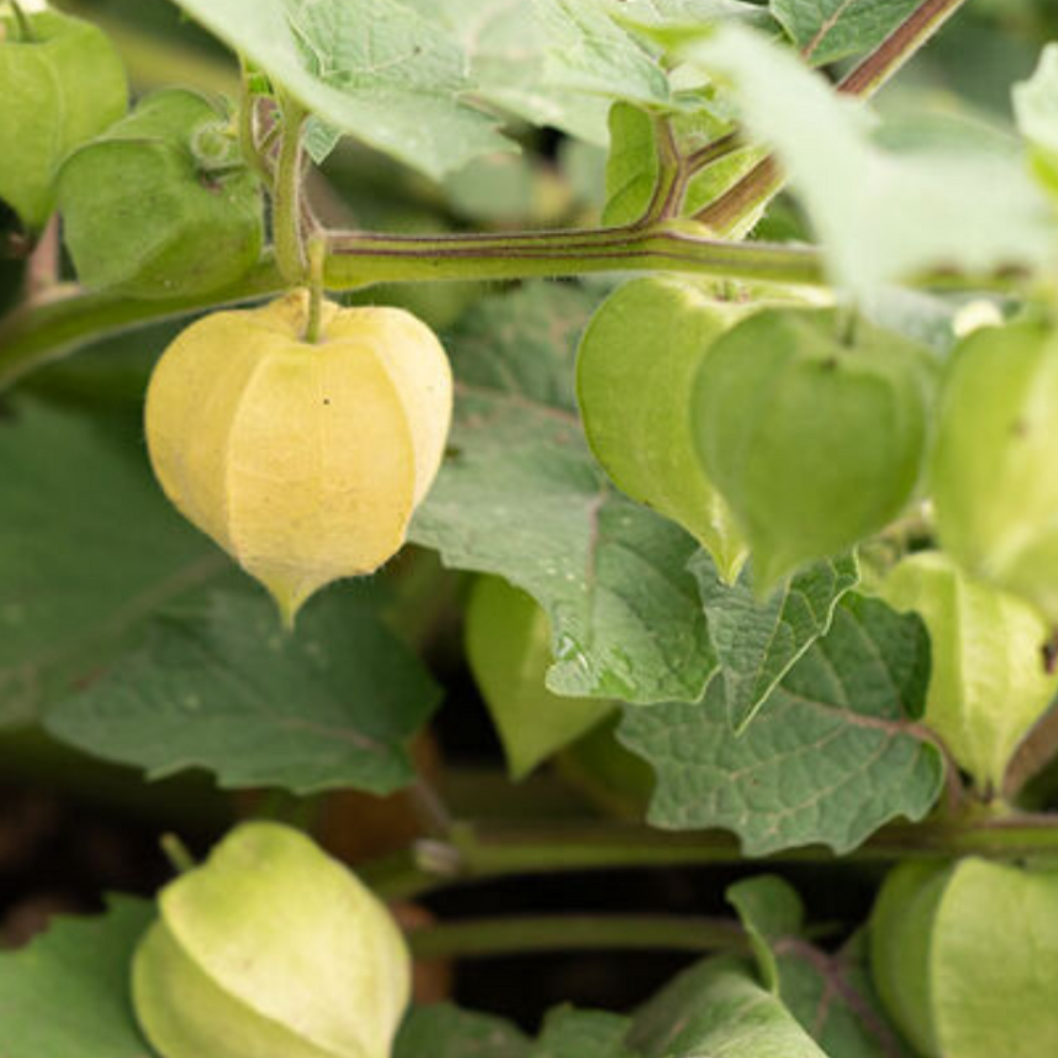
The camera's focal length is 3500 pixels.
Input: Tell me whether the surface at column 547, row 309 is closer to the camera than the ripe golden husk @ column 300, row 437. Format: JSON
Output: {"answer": false}
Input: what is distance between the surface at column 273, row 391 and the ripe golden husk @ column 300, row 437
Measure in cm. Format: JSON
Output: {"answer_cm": 0.5}
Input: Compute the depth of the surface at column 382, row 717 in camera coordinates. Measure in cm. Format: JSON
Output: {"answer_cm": 40.5}
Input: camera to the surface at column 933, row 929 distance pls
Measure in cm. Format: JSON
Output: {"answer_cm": 37.1}
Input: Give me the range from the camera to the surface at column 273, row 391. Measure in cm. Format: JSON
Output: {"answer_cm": 32.4}
